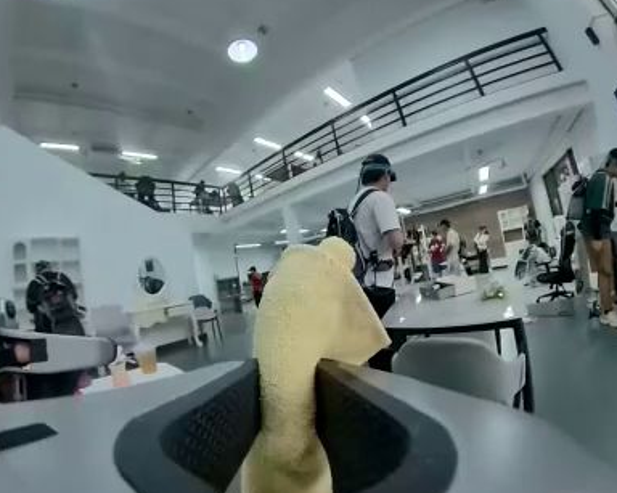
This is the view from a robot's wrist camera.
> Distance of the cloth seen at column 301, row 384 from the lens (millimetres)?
96 millimetres
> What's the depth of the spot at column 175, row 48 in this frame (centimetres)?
336 centimetres
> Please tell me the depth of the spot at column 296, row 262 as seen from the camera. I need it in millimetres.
108 millimetres
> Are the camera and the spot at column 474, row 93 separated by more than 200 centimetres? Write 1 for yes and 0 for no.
1
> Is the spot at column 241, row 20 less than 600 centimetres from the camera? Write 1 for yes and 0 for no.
1
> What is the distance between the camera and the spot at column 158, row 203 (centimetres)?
468 centimetres
